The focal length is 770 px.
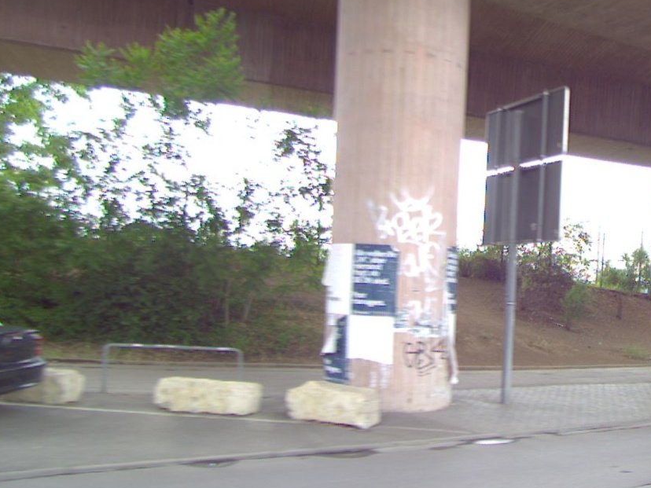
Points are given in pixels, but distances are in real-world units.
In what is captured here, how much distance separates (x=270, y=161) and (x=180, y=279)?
4135mm

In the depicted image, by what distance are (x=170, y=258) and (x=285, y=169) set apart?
10.8ft

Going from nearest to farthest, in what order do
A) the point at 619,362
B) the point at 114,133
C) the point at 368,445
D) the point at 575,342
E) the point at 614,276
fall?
the point at 368,445, the point at 114,133, the point at 619,362, the point at 575,342, the point at 614,276

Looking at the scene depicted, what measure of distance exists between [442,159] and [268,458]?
5.38m

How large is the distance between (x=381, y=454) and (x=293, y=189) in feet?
35.0

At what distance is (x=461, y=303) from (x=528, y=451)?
14461 mm

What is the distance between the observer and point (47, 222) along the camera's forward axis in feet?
59.2

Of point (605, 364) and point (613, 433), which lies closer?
point (613, 433)

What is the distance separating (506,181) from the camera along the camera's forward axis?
12.4 metres

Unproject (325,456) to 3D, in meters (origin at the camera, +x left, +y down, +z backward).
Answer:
(-0.01, 2.10, -7.96)

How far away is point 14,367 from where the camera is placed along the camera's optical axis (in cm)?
1008

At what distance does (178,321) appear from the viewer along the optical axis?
17288mm

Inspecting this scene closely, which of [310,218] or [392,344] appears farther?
[310,218]

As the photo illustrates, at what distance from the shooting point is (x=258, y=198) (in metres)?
19.1

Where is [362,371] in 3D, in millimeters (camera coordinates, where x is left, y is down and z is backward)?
(-530, 1765, -11166)

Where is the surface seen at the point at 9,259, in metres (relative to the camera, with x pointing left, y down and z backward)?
(6.56, 0.39, -17.98)

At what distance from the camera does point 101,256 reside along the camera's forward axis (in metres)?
17.4

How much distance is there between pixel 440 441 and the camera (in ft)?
29.4

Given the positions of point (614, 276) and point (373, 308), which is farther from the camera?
point (614, 276)

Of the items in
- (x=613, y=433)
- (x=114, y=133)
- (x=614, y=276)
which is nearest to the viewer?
(x=613, y=433)

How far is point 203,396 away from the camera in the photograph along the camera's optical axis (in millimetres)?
10719

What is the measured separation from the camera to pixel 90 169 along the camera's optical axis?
55.8 feet

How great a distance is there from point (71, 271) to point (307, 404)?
9602 millimetres
